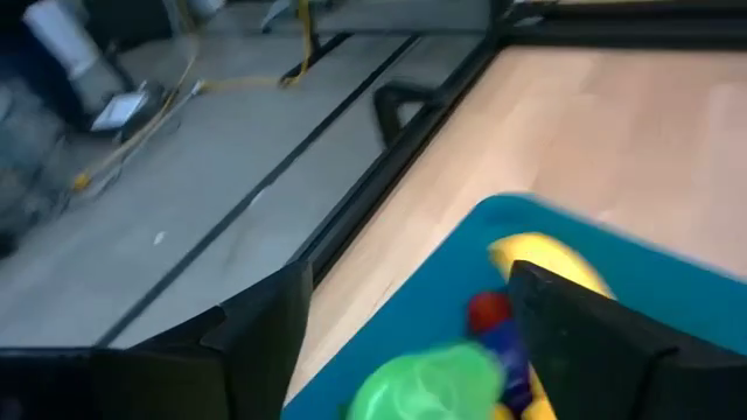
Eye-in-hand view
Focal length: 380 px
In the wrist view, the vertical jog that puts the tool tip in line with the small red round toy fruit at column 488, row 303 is 5.8 cm down.
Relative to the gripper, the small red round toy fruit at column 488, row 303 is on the right.
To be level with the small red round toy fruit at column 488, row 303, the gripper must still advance 7.6 cm.
